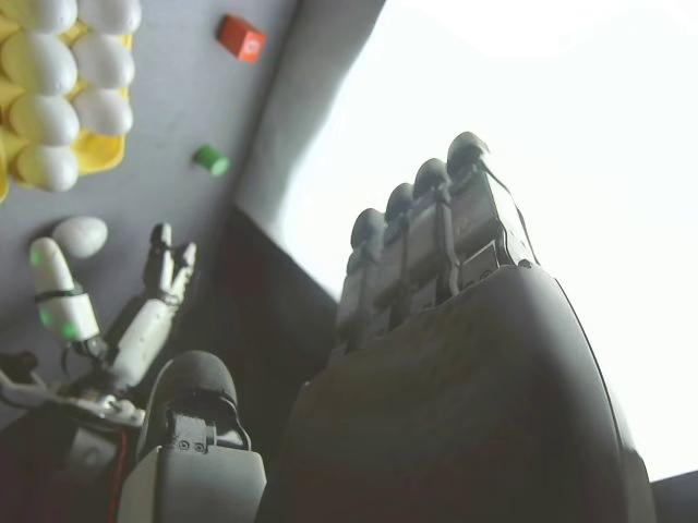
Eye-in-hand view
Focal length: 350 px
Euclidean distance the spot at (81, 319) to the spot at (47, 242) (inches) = 3.5
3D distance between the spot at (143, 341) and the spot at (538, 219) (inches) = 20.0
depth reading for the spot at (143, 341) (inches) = 15.5
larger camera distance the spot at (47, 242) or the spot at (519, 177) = spot at (519, 177)
